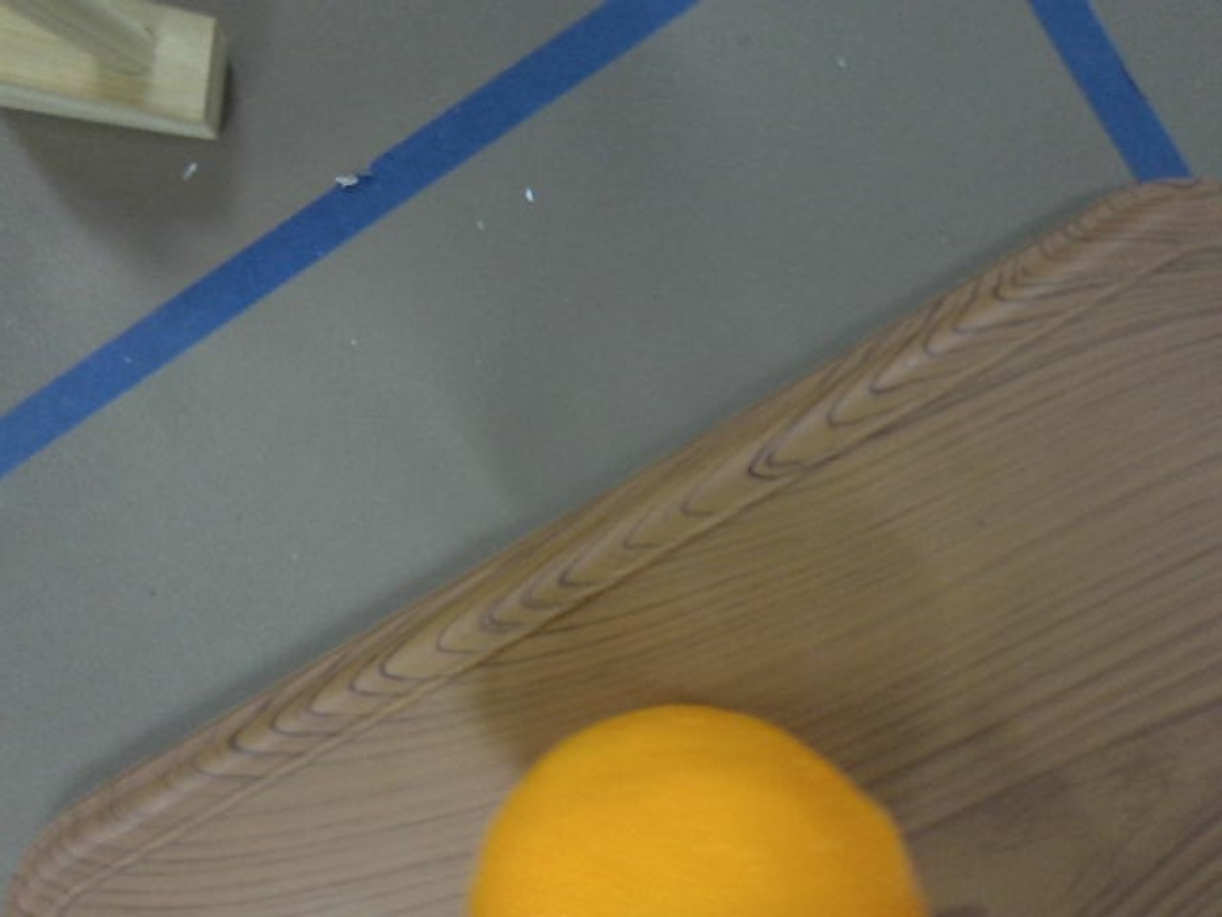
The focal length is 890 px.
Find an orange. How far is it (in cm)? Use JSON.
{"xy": [692, 812], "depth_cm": 13.5}
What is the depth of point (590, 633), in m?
0.171
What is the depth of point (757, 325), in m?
0.180
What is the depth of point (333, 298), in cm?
17.9
